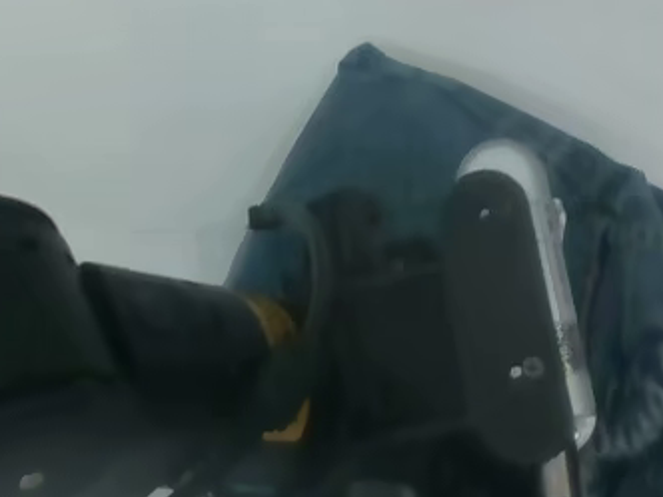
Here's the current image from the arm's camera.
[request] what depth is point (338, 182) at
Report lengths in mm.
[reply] Approximately 522 mm.
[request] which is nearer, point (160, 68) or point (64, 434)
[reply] Point (64, 434).
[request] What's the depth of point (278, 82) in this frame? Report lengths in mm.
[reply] Approximately 565 mm.
